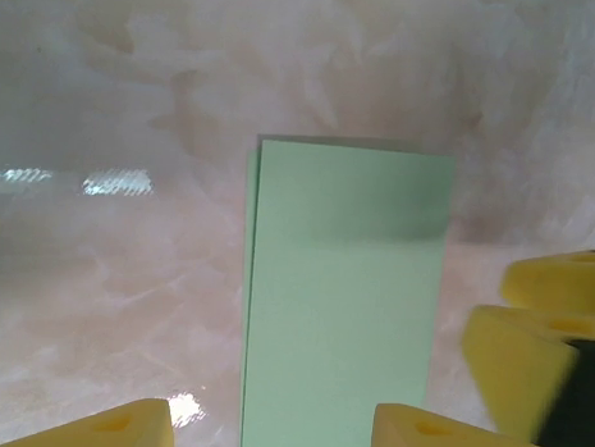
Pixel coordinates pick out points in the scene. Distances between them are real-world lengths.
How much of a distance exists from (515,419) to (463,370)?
13.7 centimetres

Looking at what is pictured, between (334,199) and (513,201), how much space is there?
11.9cm

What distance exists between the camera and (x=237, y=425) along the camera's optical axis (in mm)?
159

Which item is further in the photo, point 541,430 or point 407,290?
point 407,290

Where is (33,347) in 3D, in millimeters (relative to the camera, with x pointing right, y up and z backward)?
(-63, -30, -115)

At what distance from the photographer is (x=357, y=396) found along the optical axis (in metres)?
0.20

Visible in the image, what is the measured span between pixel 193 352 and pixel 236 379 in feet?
0.06

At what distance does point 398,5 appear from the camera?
178 millimetres

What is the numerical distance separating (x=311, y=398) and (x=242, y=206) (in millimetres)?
77

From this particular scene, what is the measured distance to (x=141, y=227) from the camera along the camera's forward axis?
0.423ft

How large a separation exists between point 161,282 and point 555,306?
5.16 inches

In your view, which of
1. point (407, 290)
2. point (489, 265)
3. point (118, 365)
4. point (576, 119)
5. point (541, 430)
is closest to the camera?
point (541, 430)

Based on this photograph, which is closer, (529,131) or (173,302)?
(173,302)

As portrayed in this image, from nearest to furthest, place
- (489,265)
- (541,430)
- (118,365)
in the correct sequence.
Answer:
1. (541,430)
2. (118,365)
3. (489,265)

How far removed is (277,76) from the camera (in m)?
0.15

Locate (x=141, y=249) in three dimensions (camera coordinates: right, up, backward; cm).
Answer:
(-4.1, -0.7, -13.0)

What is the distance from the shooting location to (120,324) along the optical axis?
12.9 centimetres

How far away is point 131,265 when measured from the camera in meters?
0.13

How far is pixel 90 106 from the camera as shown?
0.12 meters

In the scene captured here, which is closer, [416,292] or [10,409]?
[10,409]

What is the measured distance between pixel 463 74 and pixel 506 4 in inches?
1.60

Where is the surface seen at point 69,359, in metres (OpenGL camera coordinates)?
(-0.057, -0.034, -0.121)

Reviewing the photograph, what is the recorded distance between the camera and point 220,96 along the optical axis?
0.454 ft
